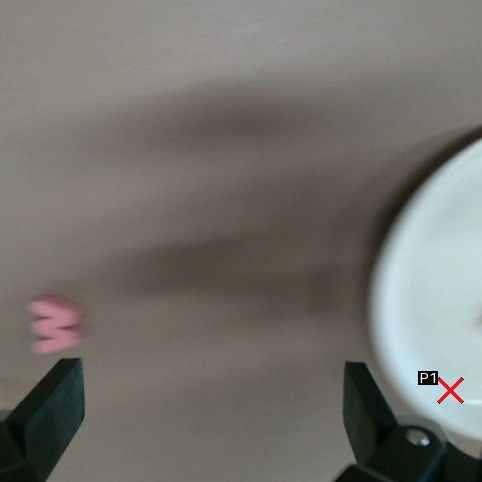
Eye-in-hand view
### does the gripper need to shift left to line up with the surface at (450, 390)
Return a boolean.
false

